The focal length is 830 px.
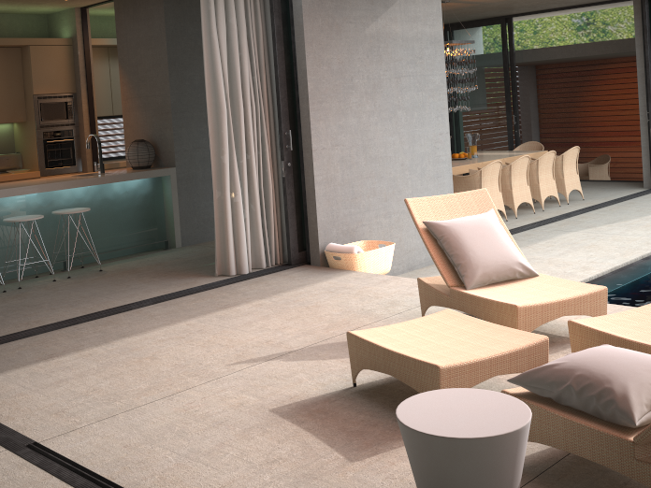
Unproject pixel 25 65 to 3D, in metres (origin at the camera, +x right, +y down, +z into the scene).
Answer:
(-3.76, -2.21, 9.99)

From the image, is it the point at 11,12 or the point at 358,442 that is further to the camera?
the point at 11,12

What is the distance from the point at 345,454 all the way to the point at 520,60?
14.3 meters

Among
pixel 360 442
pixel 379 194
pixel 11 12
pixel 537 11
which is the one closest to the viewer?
pixel 360 442

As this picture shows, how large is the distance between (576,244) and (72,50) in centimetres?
663

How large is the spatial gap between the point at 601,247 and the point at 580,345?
17.5ft

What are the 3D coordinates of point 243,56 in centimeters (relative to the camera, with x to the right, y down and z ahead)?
(-75, -171, 742)

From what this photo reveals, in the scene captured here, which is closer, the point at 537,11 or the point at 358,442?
the point at 358,442

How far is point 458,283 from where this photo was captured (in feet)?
18.0

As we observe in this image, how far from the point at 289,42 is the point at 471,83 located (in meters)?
9.84

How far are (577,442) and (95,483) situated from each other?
194 centimetres

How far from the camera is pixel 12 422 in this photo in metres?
4.34

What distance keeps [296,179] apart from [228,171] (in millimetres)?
736

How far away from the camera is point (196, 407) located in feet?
14.5

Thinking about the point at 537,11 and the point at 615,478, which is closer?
the point at 615,478

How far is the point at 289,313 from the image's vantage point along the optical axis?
619 centimetres

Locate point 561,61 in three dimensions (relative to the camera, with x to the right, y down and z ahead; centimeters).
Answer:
(514, -398, 1794)

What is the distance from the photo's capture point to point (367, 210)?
27.1ft

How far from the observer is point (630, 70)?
18287 mm

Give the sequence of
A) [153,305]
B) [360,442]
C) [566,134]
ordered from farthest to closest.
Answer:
1. [566,134]
2. [153,305]
3. [360,442]

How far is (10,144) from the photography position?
34.3ft

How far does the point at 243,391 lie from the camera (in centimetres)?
461

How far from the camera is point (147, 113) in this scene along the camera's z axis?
937 centimetres
